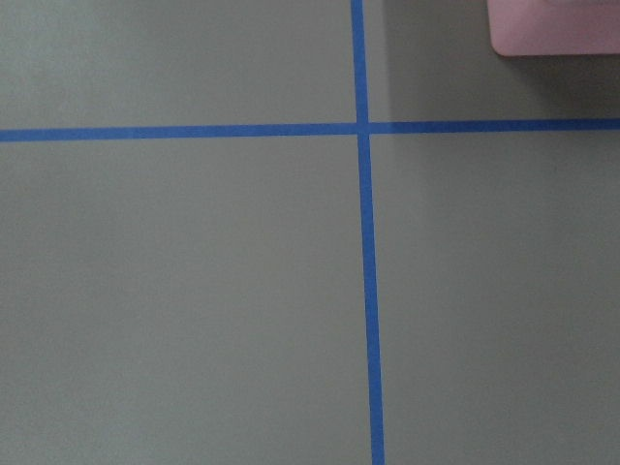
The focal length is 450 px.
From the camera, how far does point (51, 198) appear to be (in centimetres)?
35.2

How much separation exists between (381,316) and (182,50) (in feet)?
0.876

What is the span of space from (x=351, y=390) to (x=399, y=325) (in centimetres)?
6.3

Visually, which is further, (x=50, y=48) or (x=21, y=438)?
(x=50, y=48)

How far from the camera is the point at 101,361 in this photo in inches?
13.56

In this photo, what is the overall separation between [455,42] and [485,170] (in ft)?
0.363

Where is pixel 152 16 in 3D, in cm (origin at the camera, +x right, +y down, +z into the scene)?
(-12.9, -17.8, 36.7)

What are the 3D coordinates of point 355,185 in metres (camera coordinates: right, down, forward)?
(0.036, -0.040, 0.363)

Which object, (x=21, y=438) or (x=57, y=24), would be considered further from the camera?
(x=57, y=24)

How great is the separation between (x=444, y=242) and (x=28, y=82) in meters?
0.357

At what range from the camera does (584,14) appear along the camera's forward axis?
306 mm

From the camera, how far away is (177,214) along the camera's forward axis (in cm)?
35.5

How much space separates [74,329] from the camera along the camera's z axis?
0.346 m

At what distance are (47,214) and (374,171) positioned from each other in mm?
259

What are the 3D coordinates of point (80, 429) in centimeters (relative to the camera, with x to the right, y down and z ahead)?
(-17.4, 14.7, 34.0)

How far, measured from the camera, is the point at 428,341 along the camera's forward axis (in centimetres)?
35.6

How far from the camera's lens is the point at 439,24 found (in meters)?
0.377

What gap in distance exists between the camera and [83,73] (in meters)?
0.361

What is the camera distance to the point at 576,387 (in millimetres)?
358

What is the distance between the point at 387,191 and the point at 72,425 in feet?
0.995
